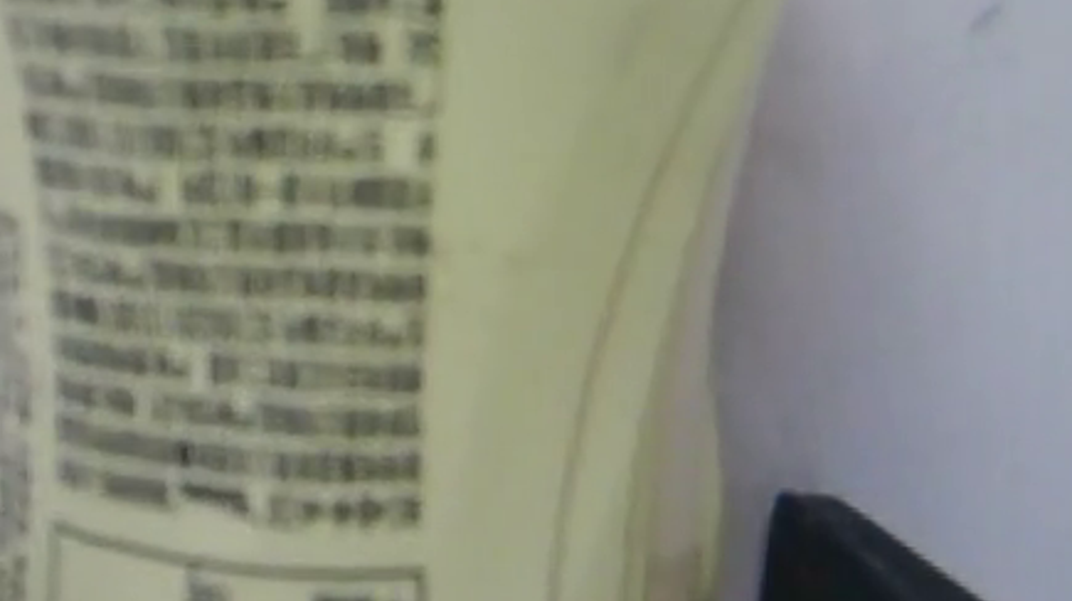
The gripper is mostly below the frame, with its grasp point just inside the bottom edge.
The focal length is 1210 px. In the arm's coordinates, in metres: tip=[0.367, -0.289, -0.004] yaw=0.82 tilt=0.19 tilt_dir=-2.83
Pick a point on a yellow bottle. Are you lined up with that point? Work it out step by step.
Yellow bottle: at (348, 314)
Spot straight below the gripper: (430, 499)
Error right in the picture ≈ 0.004 m
Error up in the picture ≈ 0.043 m
Picture right, in the arm's axes = (cos(yaw), sin(yaw)) = (cos(0.82), sin(0.82)) = (0.682, 0.731)
Picture up, in the arm's axes = (-sin(yaw), cos(yaw)) = (-0.731, 0.682)
Move = error right × picture right + error up × picture up = 0.004 × (0.682, 0.731) + 0.043 × (-0.731, 0.682) = (-0.029, 0.032) m
New position = tip + move = (0.367, -0.289) + (-0.029, 0.032) = (0.338, -0.257) m
Distance to move = √((-0.029)² + 0.032²) = 0.043 m
Lined up (within 0.02 m)? 0.043 ≥ 0.02, so no
